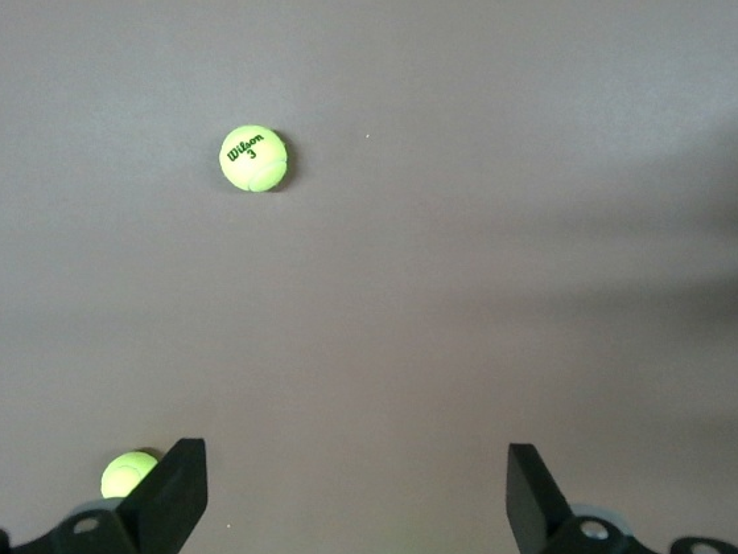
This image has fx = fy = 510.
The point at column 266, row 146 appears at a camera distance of 53.0 cm.
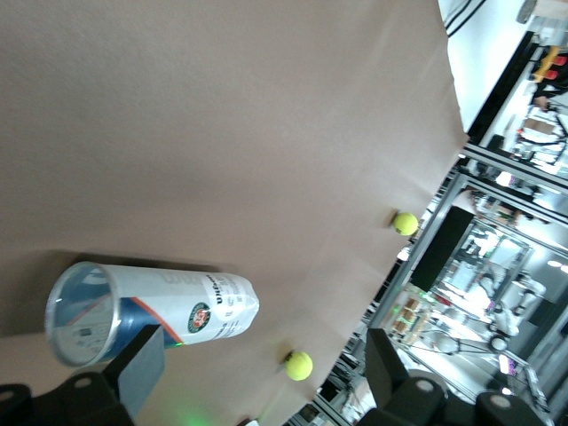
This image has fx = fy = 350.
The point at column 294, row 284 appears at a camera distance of 65.3 cm.
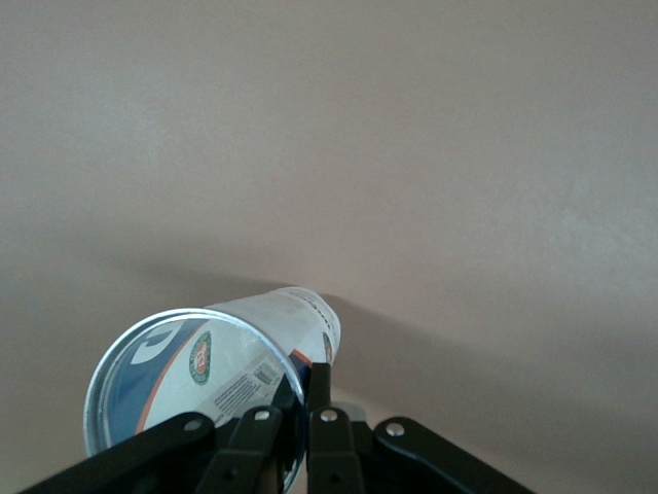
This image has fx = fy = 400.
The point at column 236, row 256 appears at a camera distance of 35.4 cm.
